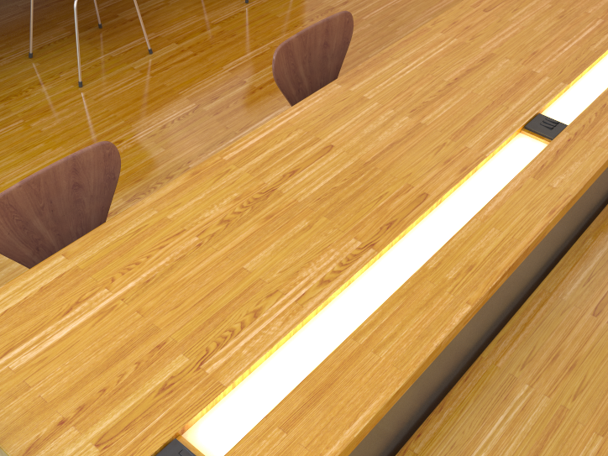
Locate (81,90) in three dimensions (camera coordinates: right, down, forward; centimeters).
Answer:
(-97, -60, 319)

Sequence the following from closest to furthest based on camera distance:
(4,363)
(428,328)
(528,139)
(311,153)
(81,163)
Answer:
1. (4,363)
2. (428,328)
3. (81,163)
4. (311,153)
5. (528,139)

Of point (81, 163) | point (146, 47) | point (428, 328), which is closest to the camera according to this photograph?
point (428, 328)

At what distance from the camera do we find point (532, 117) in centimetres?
212

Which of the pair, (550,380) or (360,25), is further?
(360,25)

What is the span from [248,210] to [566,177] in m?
0.82

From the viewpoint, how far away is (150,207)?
5.68 ft

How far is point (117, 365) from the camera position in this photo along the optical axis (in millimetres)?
1388

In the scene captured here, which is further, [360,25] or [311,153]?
[360,25]

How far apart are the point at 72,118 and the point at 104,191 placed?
1342 millimetres

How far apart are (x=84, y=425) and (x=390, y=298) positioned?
0.66 metres

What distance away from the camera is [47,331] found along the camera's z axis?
1.44m

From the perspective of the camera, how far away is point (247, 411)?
1.36 meters

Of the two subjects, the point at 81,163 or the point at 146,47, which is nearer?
the point at 81,163

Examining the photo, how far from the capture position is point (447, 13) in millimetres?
2584

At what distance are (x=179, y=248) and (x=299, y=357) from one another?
0.38 meters

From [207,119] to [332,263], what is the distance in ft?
5.28

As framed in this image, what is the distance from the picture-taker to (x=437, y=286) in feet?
5.26

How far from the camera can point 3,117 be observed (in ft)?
9.86

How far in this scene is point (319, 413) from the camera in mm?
1344

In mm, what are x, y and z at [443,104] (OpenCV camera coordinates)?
(397, -351, 2147)

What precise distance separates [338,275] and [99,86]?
201cm

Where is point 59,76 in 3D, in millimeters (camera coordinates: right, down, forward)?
(-1085, -670, 3262)
